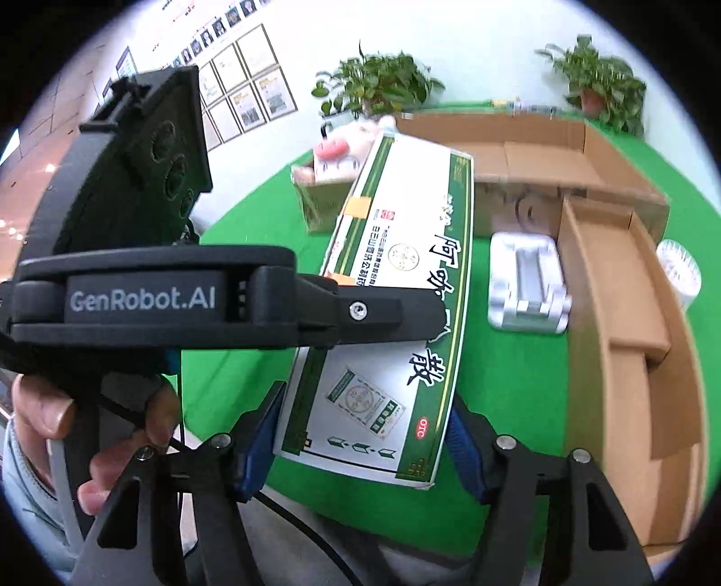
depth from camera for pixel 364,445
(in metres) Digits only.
0.095
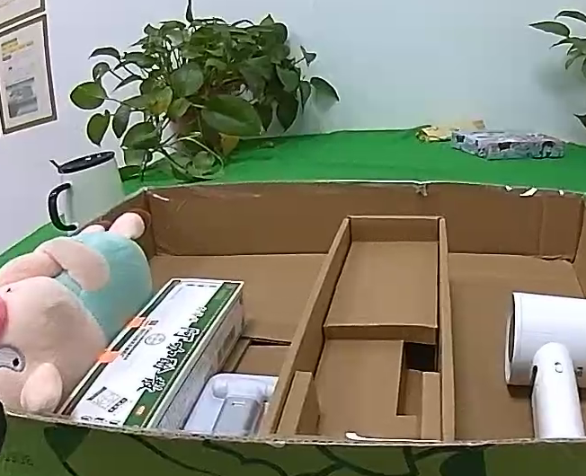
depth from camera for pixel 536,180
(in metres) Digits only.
0.771
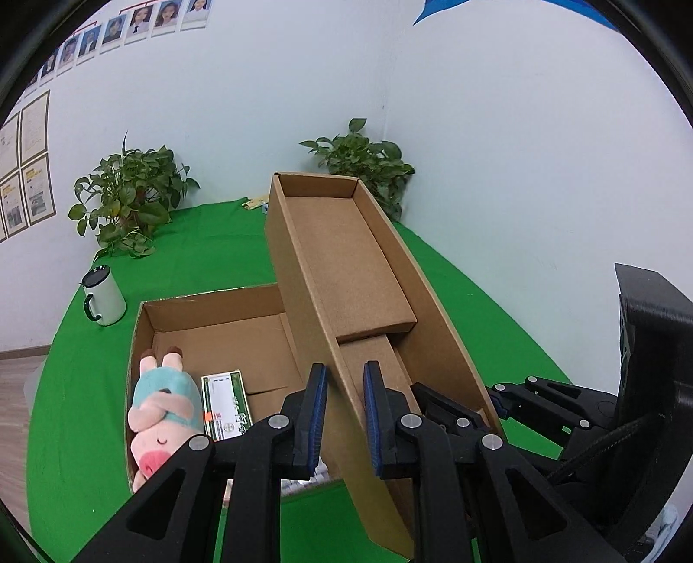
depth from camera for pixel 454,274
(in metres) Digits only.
0.855
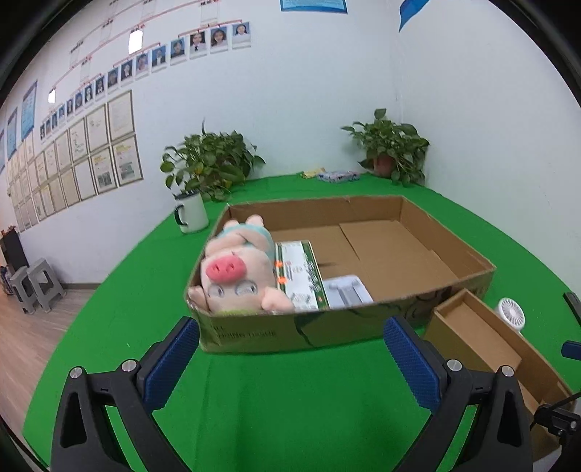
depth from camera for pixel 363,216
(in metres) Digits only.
0.565
